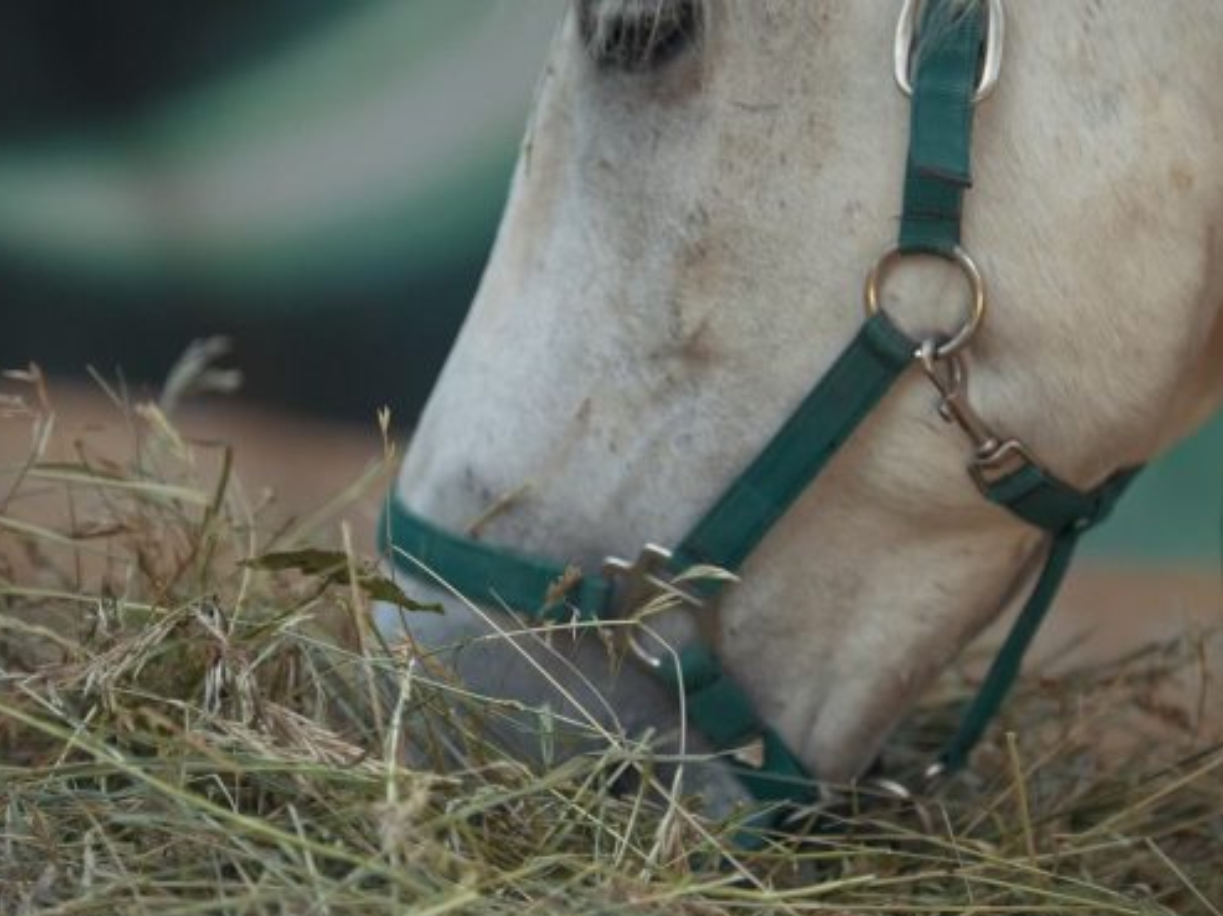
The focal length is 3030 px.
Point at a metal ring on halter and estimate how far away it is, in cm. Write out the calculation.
Pixel: (971, 284)
Endpoints: (871, 266), (981, 316)
Size in the image = sqrt((981 - 871)^2 + (316 - 266)^2) = 121 px
Real size: about 4.6 cm
Depth = focal length * real size / size in the image = 3030 * 4.6 / 121 = 115.2 cm
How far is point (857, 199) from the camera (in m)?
1.164
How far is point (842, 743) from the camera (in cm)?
125.4
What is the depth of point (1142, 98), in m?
1.154
